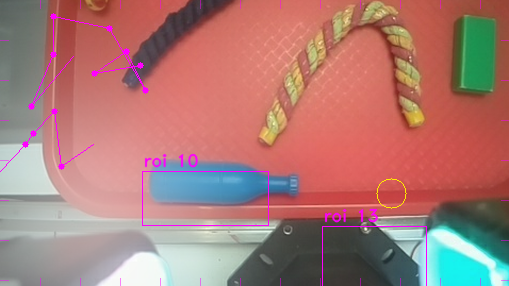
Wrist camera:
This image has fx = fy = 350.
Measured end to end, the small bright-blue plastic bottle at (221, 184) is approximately 4.2 inches.
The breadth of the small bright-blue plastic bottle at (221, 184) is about 1.2 inches.
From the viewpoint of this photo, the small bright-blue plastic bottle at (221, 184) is 9.7 inches away.
